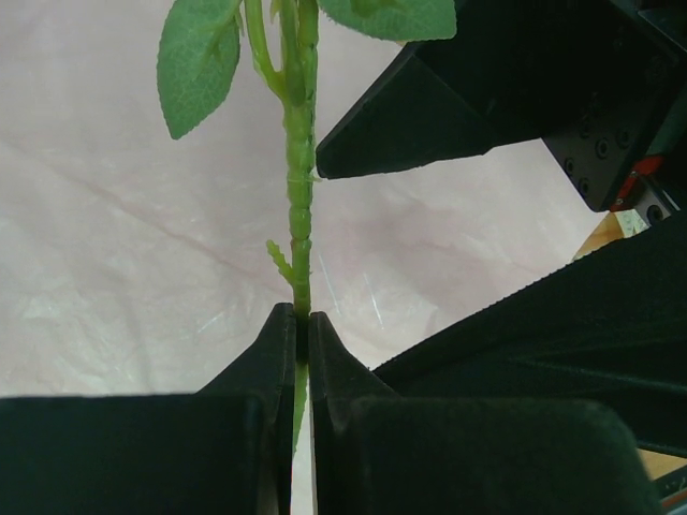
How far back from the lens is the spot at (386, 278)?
about 41.2 cm
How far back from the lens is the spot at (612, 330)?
about 7.6 cm
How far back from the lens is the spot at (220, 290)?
about 37.2 cm
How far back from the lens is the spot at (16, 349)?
about 32.0 cm
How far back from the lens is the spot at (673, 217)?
about 7.1 cm
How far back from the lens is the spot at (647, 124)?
about 11.6 cm
